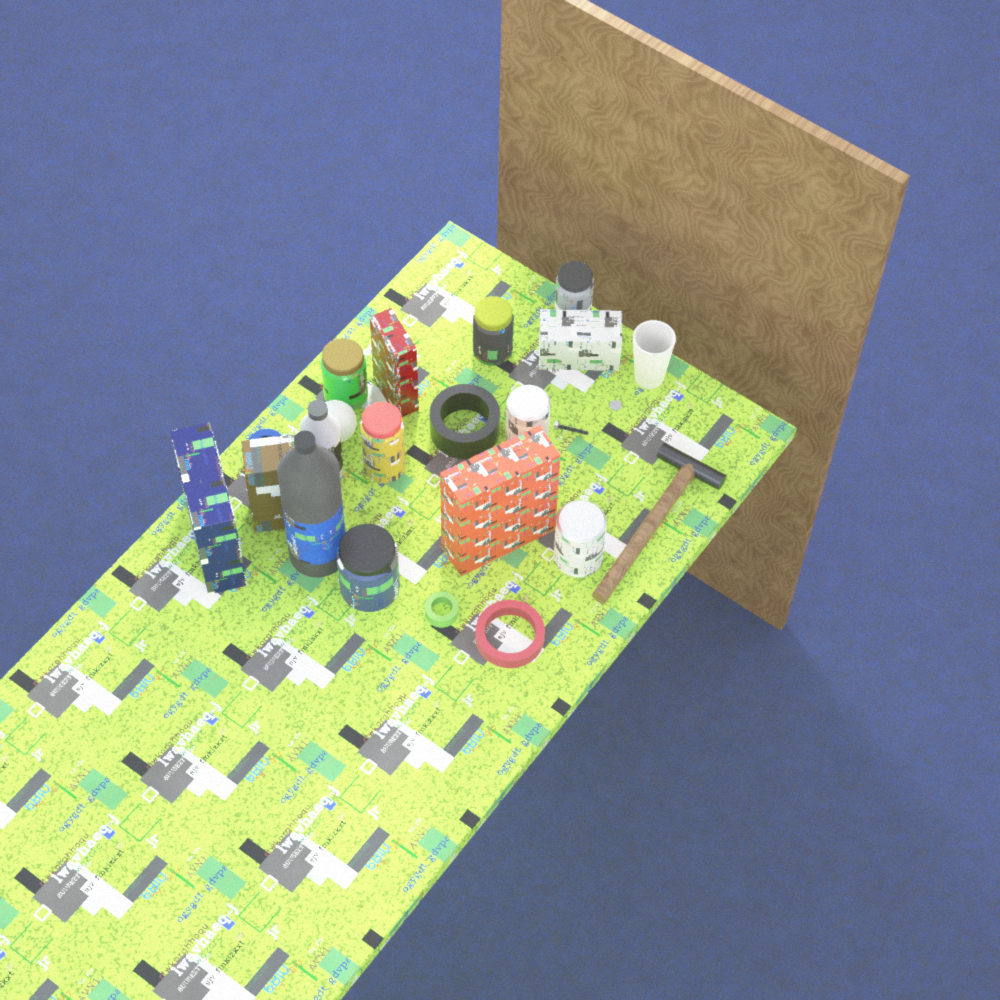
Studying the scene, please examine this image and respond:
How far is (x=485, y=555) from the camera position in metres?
3.098

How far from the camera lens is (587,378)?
3.306 m

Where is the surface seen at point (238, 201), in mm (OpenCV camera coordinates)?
(-586, -669, 4637)

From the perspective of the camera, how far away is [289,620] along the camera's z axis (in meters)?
3.069

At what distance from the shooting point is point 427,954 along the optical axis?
372.8 centimetres

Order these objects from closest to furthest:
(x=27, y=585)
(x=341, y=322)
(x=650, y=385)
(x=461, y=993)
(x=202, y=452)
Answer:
1. (x=202, y=452)
2. (x=650, y=385)
3. (x=461, y=993)
4. (x=27, y=585)
5. (x=341, y=322)

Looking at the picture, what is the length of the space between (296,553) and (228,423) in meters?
1.309

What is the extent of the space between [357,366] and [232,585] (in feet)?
1.276

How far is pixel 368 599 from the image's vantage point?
303.8 centimetres

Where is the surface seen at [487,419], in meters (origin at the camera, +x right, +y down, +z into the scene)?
(-0.020, -0.126, 3.249)

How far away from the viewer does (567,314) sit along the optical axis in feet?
10.742

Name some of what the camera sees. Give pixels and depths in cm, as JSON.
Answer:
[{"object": "jar", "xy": [344, 372], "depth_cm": 317.2}, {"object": "cup", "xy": [652, 352], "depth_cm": 329.1}]

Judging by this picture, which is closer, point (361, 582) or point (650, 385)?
point (361, 582)

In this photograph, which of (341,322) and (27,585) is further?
(341,322)

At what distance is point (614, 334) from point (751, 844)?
3.661ft

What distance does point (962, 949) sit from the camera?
3.746 meters

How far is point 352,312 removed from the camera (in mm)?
4479

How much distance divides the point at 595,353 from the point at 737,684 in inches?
39.42
